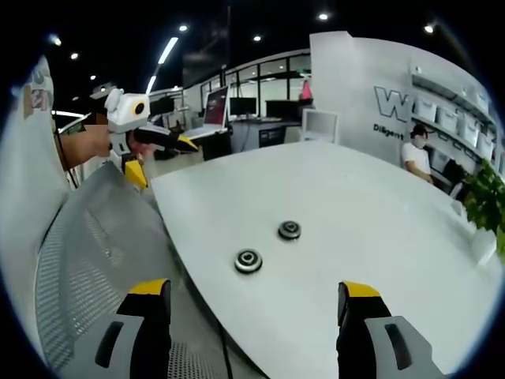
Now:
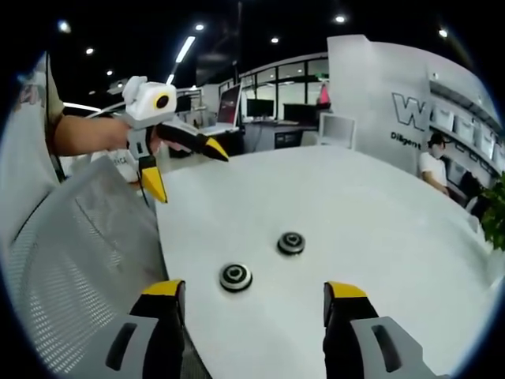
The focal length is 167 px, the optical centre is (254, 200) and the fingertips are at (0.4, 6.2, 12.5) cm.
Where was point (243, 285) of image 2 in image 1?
[255, 267]
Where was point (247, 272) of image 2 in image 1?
[258, 257]
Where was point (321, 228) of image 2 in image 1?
[314, 217]
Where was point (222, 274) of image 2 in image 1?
[237, 259]
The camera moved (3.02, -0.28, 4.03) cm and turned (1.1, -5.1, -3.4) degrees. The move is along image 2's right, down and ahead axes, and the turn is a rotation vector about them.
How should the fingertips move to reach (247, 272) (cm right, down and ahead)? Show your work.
Same point in image 1: (258, 257)
Lens distortion: small
With the camera's turn undone = (258, 257) rotated by (-1.1, 5.1, 3.4) degrees = (269, 261)
Parallax in x = 269 − 247 = 22 px
Pixels from centre = 269 − 254 = 15 px
Depth = (focal length × move right − pixels from centre × move ahead) ÷ parallax = (167 × 3.02 − 15 × 4.03) ÷ 22 = (504.34 − 60.45) ÷ 22 = 443.89 ÷ 22 = 20.2 cm
Right of the camera ≈ -0.9 cm
Down from the camera ≈ 9.4 cm
From the fingertips = (right, down, depth) − fingertips = (-0.9, 9.4, 20.2) − (0.4, 6.2, 12.5) = (-1.3, 3.2, 7.7) cm
Between the fingers? no
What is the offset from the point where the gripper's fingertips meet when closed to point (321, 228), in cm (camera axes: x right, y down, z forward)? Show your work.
Same point in image 1: (314, 217)
Lens distortion: small
With the camera's turn undone = (314, 217) rotated by (-1.1, 5.1, 3.4) degrees = (330, 225)
Parallax in x = 330 − 321 = 9 px, too small to triangulate
Estimated depth ≈ 30.2 cm
Right of the camera ≈ 13.0 cm
Down from the camera ≈ 5.5 cm
From the fingertips = (right, down, depth) − fingertips = (13.0, 5.5, 30.2) − (0.4, 6.2, 12.5) = (12.6, -0.7, 17.7) cm
Between the fingers? no
